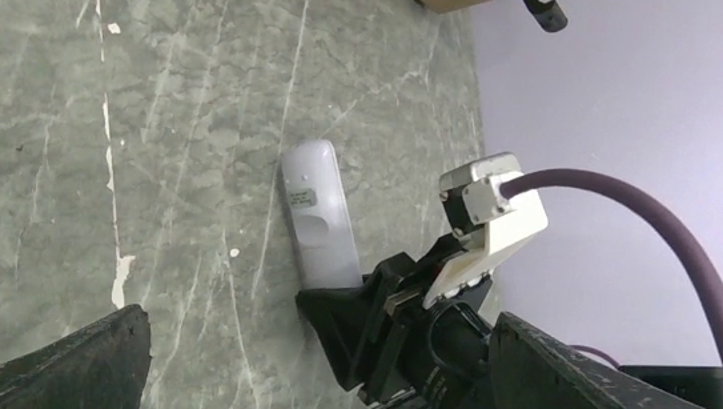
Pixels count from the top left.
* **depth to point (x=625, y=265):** 74.0 cm
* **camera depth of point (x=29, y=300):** 24.4 cm
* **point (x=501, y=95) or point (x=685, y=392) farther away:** point (x=501, y=95)
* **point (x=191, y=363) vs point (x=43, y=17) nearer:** point (x=43, y=17)
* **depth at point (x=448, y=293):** 30.5 cm
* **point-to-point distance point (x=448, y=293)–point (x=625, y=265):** 52.4 cm
